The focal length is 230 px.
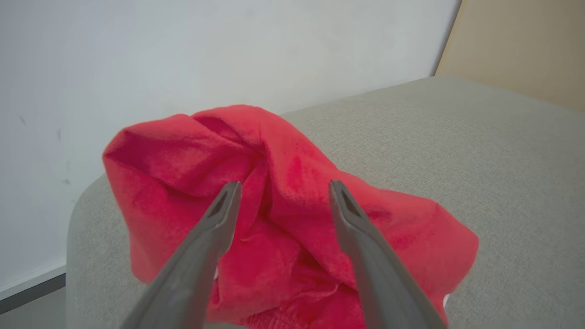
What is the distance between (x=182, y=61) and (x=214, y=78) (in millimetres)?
61

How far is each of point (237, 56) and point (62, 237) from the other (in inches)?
20.31

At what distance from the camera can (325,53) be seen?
1.691ft

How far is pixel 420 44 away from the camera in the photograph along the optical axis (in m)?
0.665

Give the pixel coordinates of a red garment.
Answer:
[183,160]

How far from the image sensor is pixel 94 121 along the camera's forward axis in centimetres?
36.3

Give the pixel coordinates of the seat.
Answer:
(457, 160)

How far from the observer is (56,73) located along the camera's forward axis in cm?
30.4

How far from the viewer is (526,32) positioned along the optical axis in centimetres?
55.3

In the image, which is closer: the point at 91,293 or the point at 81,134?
the point at 91,293

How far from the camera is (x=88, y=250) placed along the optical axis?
186mm

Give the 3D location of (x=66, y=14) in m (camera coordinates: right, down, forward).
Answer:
(-0.304, -0.223, 0.277)

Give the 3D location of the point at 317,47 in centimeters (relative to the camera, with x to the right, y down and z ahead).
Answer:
(5.7, -29.8, 49.8)

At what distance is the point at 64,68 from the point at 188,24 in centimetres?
19.4

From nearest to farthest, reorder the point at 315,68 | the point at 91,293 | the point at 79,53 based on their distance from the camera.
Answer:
the point at 91,293, the point at 79,53, the point at 315,68

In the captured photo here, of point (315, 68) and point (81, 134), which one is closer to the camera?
point (81, 134)

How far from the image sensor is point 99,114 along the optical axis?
1.184ft

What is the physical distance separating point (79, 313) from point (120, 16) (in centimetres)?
38.1

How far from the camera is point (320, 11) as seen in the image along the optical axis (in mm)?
454
